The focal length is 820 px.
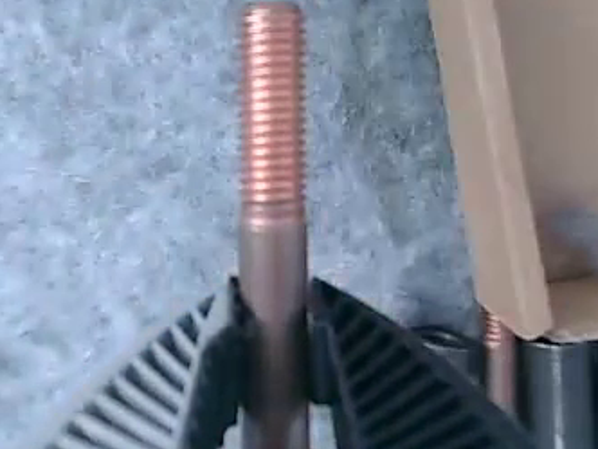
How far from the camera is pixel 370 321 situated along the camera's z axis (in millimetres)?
118

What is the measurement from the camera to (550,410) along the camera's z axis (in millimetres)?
193

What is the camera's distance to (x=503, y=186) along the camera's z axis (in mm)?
158

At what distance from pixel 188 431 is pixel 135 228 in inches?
4.62

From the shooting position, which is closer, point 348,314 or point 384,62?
point 348,314

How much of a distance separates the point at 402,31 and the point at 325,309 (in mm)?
98

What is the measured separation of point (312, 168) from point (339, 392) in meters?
0.105

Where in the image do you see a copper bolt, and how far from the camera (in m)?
(272, 164), 0.123 m

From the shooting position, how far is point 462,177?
0.616ft

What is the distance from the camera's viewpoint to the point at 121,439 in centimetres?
9.3

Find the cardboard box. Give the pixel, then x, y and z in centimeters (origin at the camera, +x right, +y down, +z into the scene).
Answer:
(469, 123), at (3.6, -2.1, 17.2)

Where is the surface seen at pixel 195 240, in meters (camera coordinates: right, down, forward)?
(-0.026, 0.004, 0.207)

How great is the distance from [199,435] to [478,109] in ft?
0.305

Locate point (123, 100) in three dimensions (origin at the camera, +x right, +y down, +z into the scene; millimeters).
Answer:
(-43, -30, 201)

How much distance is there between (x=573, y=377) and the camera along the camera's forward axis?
19.2 centimetres

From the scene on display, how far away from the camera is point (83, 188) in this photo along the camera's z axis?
20.4 cm

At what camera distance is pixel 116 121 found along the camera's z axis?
0.201 m

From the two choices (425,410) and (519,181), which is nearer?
(425,410)
